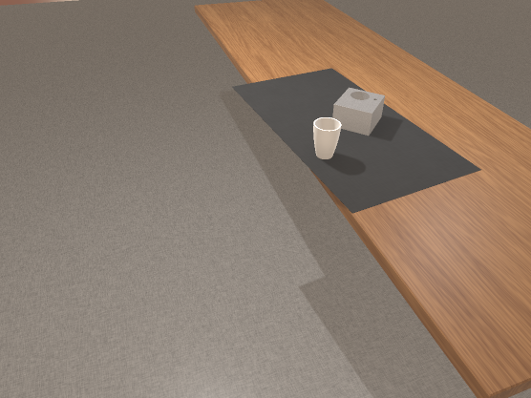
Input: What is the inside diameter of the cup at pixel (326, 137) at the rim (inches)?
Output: 2
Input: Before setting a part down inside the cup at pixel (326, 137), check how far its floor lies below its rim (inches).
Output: 3
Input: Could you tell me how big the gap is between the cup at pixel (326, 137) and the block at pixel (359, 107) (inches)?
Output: 4
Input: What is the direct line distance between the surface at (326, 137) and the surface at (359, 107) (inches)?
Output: 7
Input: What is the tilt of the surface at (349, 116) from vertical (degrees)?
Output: 0
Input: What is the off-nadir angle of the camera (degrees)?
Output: 51
